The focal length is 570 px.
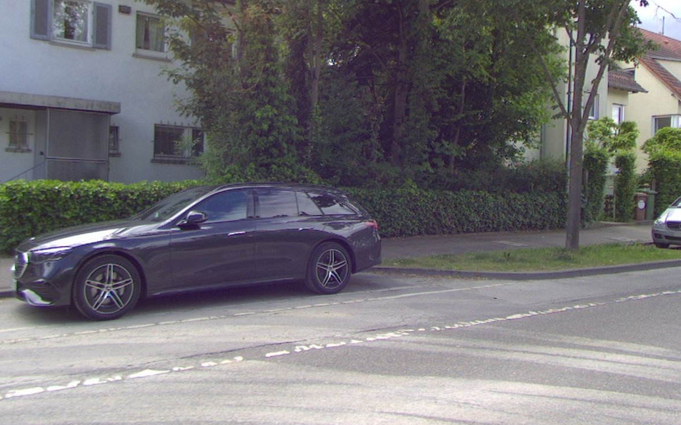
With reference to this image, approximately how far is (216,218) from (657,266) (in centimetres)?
807

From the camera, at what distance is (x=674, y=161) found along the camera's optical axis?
70.1 feet

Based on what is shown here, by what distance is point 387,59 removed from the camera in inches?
691

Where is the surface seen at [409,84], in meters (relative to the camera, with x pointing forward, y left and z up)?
(17.77, -2.14, 3.85)

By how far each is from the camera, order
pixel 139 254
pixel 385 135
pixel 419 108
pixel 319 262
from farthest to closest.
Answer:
pixel 385 135 > pixel 419 108 > pixel 319 262 > pixel 139 254

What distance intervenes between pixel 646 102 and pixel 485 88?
20.1m

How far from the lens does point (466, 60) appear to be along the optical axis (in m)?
16.1

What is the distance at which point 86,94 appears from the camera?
13752 mm

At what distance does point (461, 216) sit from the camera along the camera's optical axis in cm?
1555

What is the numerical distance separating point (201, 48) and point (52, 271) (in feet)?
23.6

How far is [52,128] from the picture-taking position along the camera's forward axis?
1349 centimetres

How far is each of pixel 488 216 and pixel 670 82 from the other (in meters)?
21.5

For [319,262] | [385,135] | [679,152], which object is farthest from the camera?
[679,152]

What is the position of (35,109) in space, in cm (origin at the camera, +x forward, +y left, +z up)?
(1416, 774, 251)

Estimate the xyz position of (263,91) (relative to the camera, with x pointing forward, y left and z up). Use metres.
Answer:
(12.12, 1.65, 2.49)

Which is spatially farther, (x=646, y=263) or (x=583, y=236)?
(x=583, y=236)

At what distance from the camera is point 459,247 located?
12560mm

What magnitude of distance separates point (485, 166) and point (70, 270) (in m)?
13.8

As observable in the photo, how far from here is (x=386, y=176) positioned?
14.0m

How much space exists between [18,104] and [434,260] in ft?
36.0

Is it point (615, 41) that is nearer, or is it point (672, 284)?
point (672, 284)

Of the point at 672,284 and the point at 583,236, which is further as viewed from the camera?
the point at 583,236

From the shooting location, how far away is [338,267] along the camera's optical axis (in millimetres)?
8207
